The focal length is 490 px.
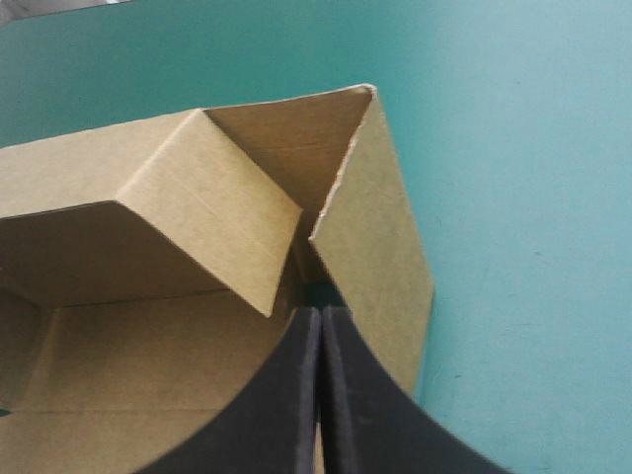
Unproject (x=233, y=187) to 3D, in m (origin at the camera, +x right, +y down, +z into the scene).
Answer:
(-0.047, -0.016, 0.282)

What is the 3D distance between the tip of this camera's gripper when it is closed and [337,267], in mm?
109

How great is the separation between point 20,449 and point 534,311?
1.385 ft

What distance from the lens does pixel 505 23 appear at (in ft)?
1.598

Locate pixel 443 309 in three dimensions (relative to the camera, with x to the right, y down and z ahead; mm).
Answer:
(94, 70, 359)

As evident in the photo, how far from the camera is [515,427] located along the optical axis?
307 millimetres

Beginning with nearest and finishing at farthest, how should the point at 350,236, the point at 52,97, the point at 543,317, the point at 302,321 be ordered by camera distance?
the point at 302,321 → the point at 350,236 → the point at 543,317 → the point at 52,97

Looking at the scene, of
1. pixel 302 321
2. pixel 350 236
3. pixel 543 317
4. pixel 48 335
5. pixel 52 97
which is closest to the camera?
pixel 302 321

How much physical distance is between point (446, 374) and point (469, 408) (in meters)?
0.025

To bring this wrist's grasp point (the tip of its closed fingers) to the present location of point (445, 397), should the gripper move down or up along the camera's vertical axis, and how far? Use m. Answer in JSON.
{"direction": "down", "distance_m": 0.090}

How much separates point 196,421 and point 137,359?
82mm

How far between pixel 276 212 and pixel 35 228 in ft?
0.615

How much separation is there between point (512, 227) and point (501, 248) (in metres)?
0.020

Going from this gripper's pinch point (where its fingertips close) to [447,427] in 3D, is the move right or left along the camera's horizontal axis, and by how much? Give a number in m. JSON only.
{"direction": "right", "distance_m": 0.085}

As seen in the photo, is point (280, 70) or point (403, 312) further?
point (280, 70)

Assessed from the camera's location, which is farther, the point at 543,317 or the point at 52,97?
the point at 52,97

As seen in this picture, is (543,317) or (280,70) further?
(280,70)

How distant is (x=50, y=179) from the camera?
0.821 ft

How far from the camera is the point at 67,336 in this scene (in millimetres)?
461

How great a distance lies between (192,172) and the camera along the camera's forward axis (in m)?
0.258

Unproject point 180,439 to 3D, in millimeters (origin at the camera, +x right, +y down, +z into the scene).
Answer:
(-102, 171, 371)

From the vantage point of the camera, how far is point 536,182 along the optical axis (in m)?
0.388

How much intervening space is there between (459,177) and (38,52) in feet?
2.224

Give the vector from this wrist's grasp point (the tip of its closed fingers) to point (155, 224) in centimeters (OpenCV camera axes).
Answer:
(-7.4, -2.7, 10.0)

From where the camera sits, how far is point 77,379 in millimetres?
430

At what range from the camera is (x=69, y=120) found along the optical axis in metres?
0.633

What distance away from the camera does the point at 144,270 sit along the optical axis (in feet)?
1.321
